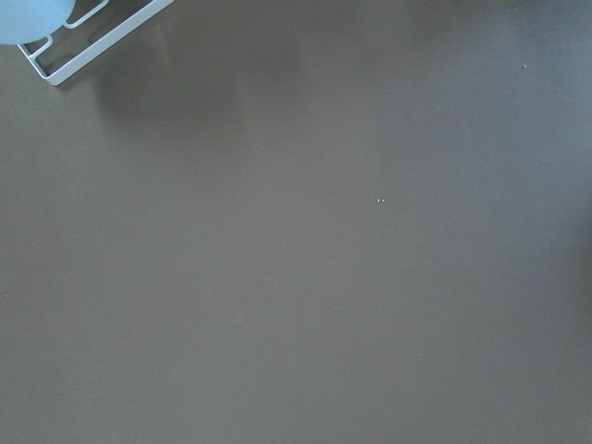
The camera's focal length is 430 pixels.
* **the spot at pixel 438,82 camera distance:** 372 millimeters.
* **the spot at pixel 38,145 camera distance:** 367 millimeters.
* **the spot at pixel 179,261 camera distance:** 359 millimeters.
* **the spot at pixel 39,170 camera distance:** 365 millimeters.
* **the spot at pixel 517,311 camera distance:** 356 millimeters.
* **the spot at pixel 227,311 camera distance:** 355 millimeters.
